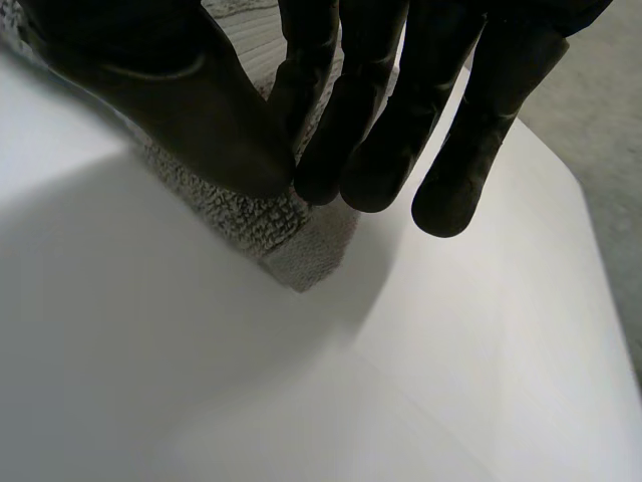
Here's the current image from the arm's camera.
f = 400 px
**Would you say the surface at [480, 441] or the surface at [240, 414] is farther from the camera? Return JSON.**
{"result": "surface at [480, 441]"}

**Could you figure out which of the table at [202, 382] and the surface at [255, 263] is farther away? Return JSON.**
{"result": "surface at [255, 263]"}

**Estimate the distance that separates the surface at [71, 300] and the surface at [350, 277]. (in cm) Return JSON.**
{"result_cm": 9.3}

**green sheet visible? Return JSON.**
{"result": false}

